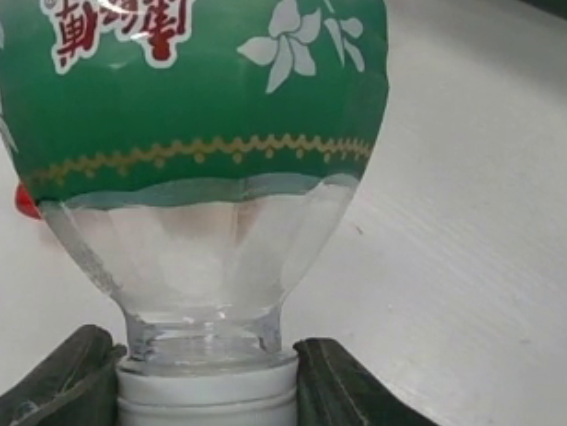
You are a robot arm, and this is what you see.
Q1. What is the depth value of point (461, 115), in cm? Round it. Spell it out.
A1. forty-eight centimetres

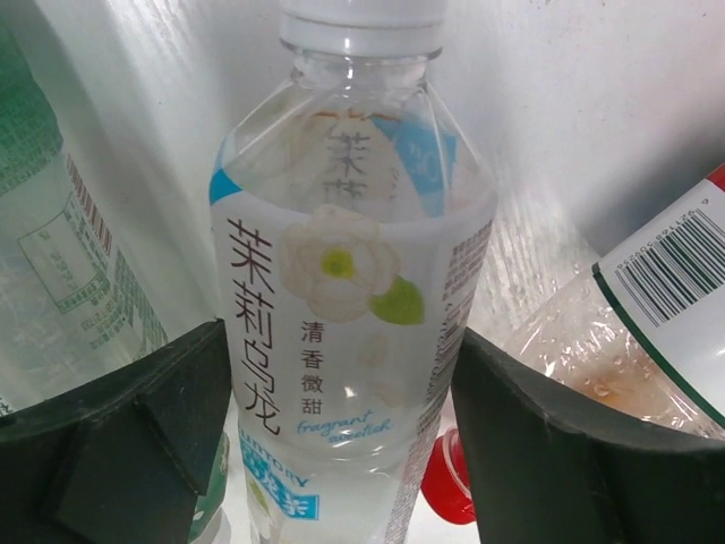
Q2. What is the depth value of point (126, 252), in cm? Round it. Spell it out.
A2. sixteen centimetres

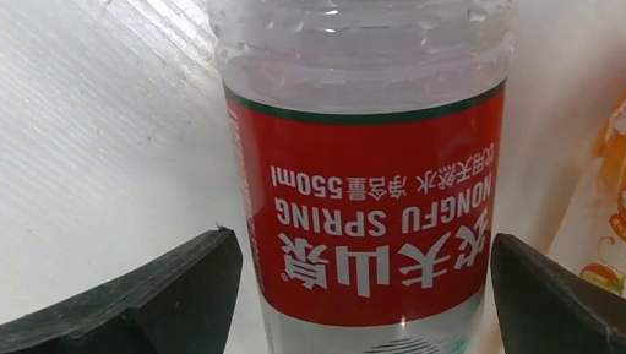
Q3. What is the depth value of point (115, 246), in cm? Round it. Spell it out.
A3. nineteen centimetres

